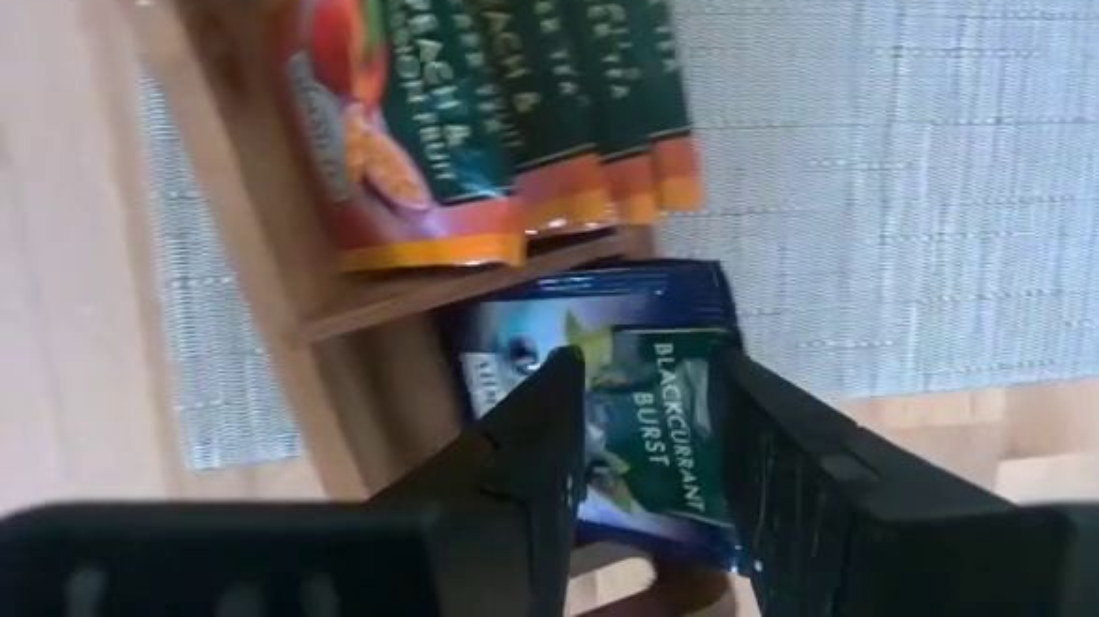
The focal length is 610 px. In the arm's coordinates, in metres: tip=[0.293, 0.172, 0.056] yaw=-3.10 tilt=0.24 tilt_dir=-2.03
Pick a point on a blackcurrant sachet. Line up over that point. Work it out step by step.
Blackcurrant sachet: at (629, 419)
Spot straight below the gripper: (652, 377)
Error right in the picture ≈ -0.003 m
Error up in the picture ≈ -0.009 m
Picture right, in the arm's axes = (cos(yaw), sin(yaw)) = (cos(-3.10), sin(-3.10)) = (-0.999, -0.042)
Picture up, in the arm's axes = (-sin(yaw), cos(yaw)) = (0.042, -0.999)
Move = error right × picture right + error up × picture up = -0.003 × (-0.999, -0.042) + (-0.009) × (0.042, -0.999) = (0.003, 0.009) m
New position = tip + move = (0.293, 0.172) + (0.003, 0.009) = (0.296, 0.181) m
Length of the move = √(0.003² + 0.009²) = 0.009 m
Already lined up (within 0.02 m)? 0.009 < 0.02, so yes
